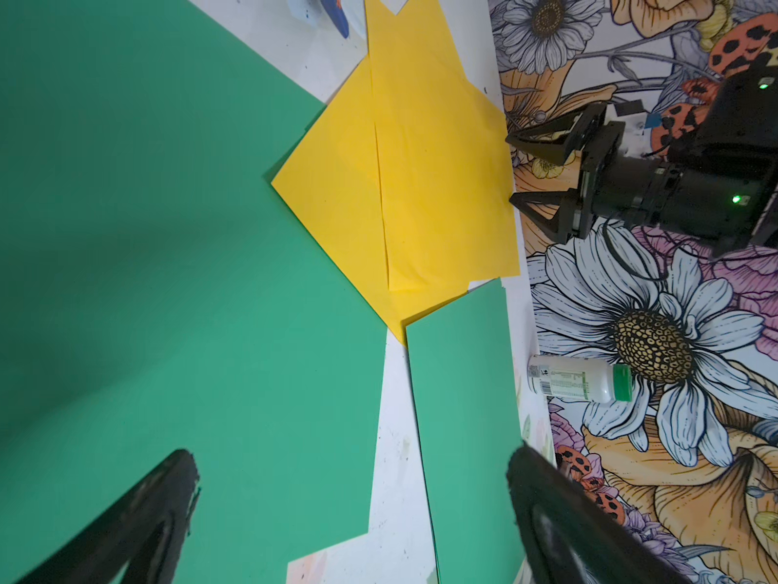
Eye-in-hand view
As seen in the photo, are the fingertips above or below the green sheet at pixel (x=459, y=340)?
below
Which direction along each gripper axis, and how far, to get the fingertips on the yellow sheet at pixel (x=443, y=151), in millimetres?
82 mm to the right; 52 mm up; 270 mm forward
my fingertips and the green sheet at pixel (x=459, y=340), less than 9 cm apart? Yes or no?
no
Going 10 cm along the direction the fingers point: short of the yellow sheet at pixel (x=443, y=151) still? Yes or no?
yes
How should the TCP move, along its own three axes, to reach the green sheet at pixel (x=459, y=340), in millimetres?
96 mm to the right; 94 mm down; 189 mm forward
